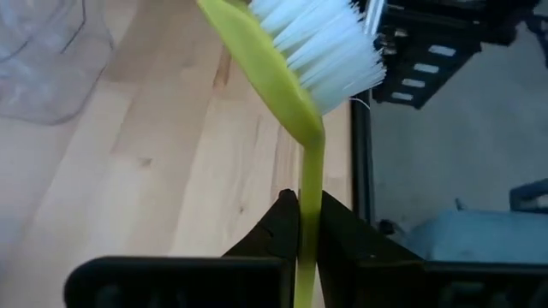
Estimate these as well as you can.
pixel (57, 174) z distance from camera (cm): 29.8
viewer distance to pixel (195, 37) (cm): 40.3
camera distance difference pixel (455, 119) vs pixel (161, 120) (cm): 101.7
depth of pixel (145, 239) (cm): 28.1
